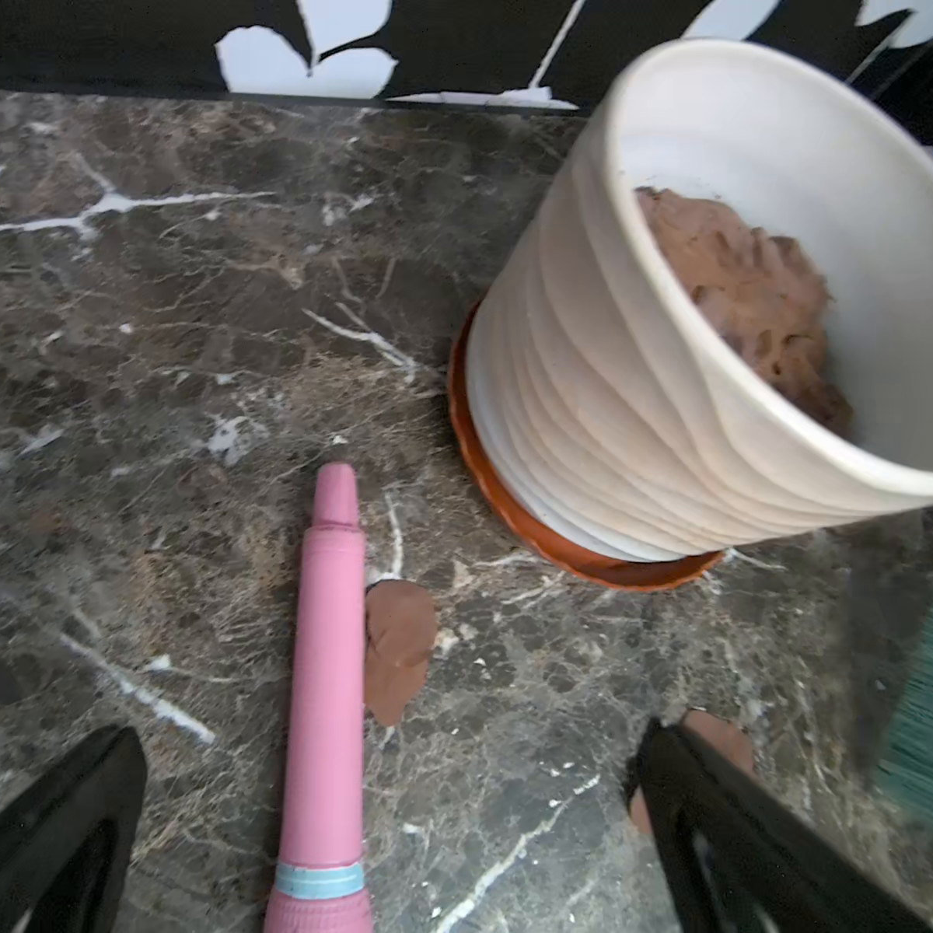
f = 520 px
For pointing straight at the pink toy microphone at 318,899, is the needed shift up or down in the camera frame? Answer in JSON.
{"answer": "down"}
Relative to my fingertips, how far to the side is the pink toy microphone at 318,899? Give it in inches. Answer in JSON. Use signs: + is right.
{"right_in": -1.1}
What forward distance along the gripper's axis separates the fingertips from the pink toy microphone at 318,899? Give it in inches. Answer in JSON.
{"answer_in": 1.7}
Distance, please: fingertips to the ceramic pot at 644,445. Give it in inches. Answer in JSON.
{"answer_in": 6.2}
